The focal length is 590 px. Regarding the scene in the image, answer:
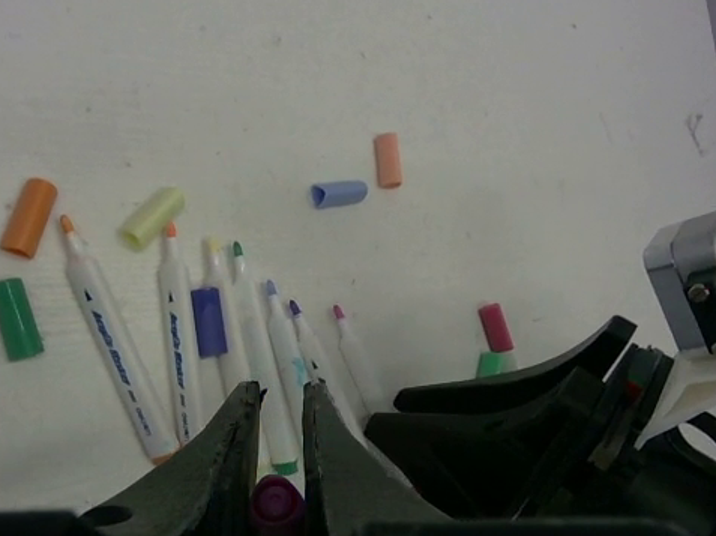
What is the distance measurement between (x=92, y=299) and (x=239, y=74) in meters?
0.14

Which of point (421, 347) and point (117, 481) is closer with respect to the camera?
point (117, 481)

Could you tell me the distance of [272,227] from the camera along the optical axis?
0.967 ft

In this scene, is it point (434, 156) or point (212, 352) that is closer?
point (212, 352)

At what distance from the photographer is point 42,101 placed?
0.24 meters

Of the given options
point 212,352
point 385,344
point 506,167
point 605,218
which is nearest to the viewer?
point 212,352

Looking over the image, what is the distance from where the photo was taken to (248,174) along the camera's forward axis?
0.956ft

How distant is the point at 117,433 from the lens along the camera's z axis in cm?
23.2

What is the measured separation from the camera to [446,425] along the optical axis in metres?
0.26

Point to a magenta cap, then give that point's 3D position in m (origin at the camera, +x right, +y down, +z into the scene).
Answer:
(278, 529), at (-0.015, 0.050, 0.110)

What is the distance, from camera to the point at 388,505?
7.5cm

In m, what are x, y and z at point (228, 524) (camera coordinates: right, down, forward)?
(-0.018, 0.036, 0.079)

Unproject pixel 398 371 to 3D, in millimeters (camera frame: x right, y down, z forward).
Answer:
(22, 58, 329)

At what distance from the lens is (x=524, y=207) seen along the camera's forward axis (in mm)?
426

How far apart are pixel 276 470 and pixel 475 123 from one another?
0.27m

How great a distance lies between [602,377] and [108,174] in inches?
8.99

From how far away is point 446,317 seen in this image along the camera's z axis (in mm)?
359

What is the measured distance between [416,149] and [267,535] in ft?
0.96
